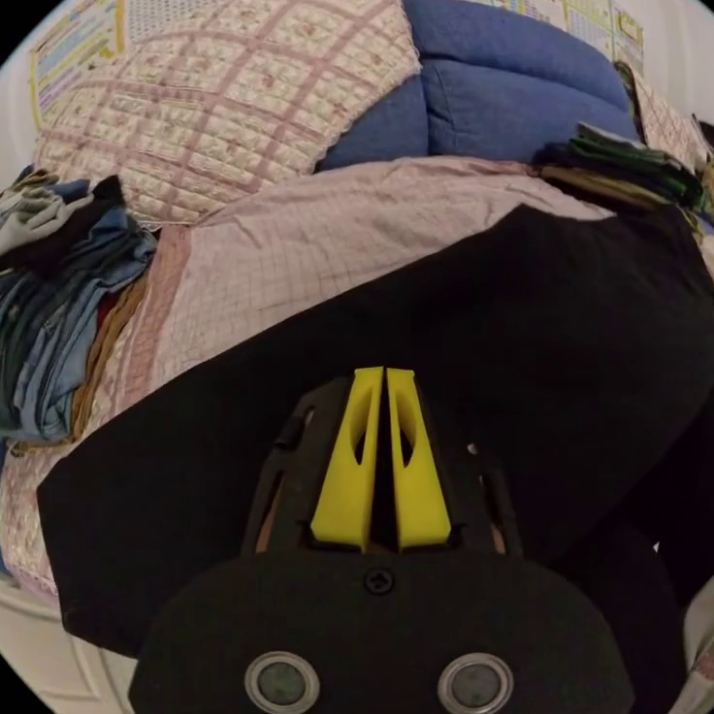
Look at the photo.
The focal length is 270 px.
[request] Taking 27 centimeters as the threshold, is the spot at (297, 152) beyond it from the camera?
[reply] yep
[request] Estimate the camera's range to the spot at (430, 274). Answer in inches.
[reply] 13.0 inches
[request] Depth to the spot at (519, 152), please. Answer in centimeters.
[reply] 68.3 centimeters
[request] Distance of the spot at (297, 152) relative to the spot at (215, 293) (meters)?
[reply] 0.472 meters
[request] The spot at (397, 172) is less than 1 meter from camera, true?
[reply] yep
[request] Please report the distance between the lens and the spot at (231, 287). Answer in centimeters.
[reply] 45.7 centimeters
